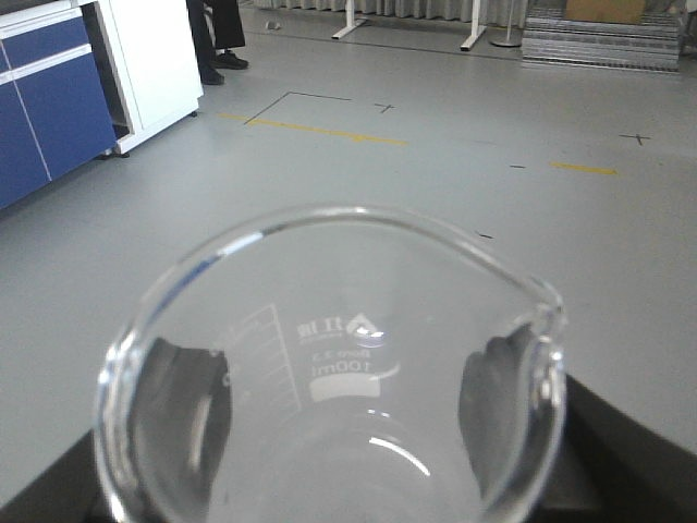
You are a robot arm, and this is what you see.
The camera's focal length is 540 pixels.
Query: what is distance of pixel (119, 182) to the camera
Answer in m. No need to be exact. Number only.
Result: 2.4
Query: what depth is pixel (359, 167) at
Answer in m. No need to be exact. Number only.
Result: 2.5
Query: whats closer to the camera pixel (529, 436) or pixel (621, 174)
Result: pixel (529, 436)
